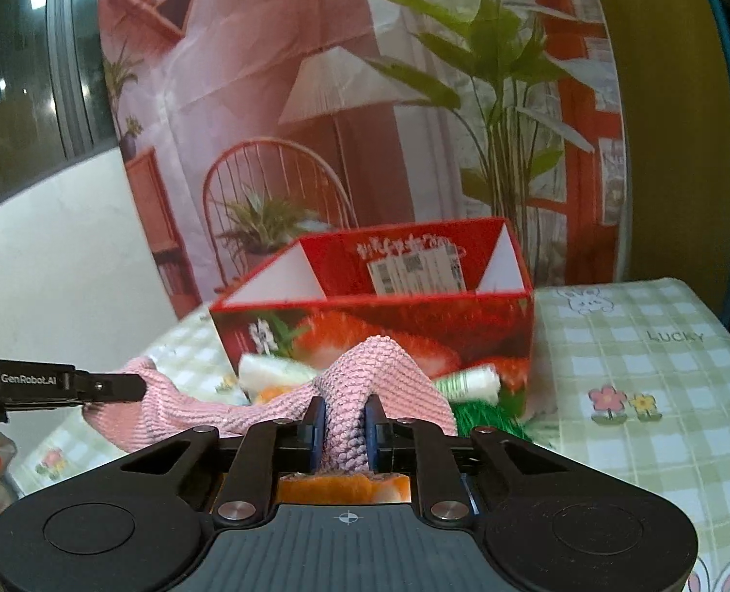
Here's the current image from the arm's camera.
dist the point at (163, 216) to the point at (324, 71) (inches)	25.6
spatial distance the point at (490, 288) to the point at (581, 239) (inches)	10.9
direct distance the point at (84, 96)–the point at (534, 210) (inches)	62.8
the point at (524, 417) depth estimate (inches)	11.9
depth order the point at (534, 210) vs the point at (490, 288) - farther	point at (534, 210)
depth at the point at (581, 239) (inches)	21.8
